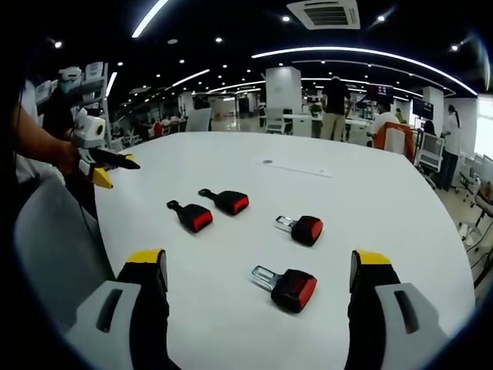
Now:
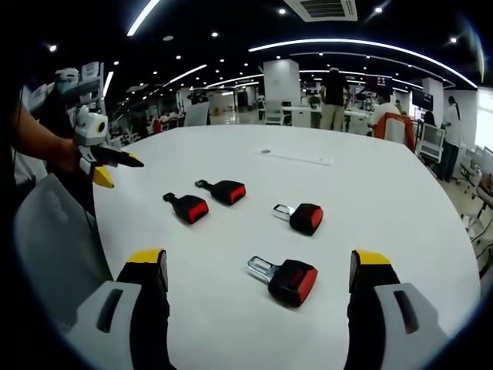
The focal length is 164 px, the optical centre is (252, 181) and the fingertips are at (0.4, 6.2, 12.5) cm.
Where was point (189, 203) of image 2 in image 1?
[193, 212]
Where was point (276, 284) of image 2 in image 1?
[278, 292]
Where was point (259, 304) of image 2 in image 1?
[261, 310]
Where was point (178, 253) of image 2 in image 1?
[181, 260]
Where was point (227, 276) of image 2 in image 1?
[231, 283]
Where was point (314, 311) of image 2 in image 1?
[314, 317]
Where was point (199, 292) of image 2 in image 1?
[203, 298]
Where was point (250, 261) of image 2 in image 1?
[254, 270]
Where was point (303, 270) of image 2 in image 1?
[303, 279]
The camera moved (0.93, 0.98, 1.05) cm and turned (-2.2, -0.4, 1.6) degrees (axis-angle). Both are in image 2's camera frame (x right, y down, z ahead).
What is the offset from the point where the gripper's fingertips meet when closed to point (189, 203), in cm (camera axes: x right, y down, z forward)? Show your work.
Same point in image 1: (193, 212)
Lens distortion: small
With the camera's turn undone = (193, 212) rotated by (2.2, 0.4, -1.6) degrees = (195, 207)
Shift in x = 195 − 189 = 6 px, too small to triangulate
Depth ≈ 29.7 cm
Right of the camera ≈ -12.1 cm
Down from the camera ≈ 4.2 cm
From the fingertips = (right, down, depth) − fingertips = (-12.1, 4.2, 29.7) − (0.4, 6.2, 12.5) = (-12.5, -2.0, 17.2) cm
Between the fingers? no
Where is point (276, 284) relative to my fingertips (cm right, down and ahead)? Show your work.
Same point in image 1: (278, 292)
Lens distortion: too large to triangulate
Depth ≈ 15.2 cm
Right of the camera ≈ 2.6 cm
Down from the camera ≈ 11.2 cm
From the fingertips = (right, down, depth) − fingertips = (2.6, 11.2, 15.2) − (0.4, 6.2, 12.5) = (2.2, 5.0, 2.7) cm
Between the fingers? no
